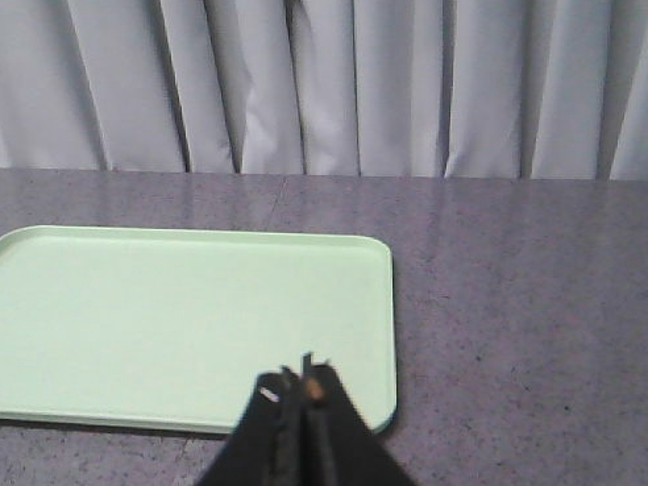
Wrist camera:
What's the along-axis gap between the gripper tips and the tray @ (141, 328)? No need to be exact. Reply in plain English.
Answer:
It's 339 mm.
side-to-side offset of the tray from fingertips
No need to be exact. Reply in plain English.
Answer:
About 115 mm to the left, I think.
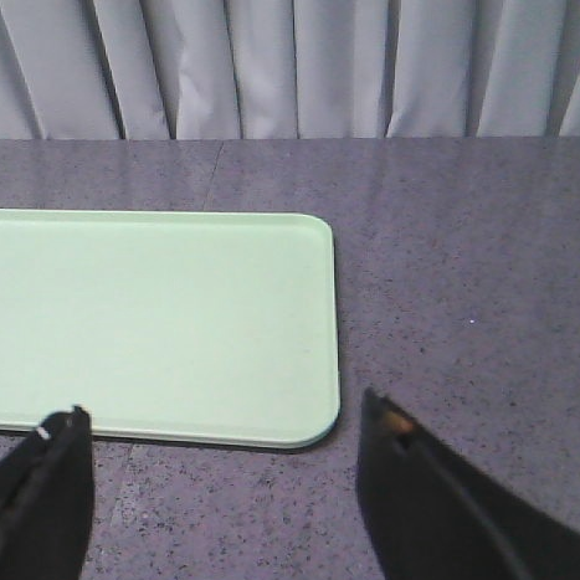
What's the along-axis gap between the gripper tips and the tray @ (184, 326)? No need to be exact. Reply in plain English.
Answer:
It's 320 mm.
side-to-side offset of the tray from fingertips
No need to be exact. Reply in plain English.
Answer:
About 24 mm to the left, I think.
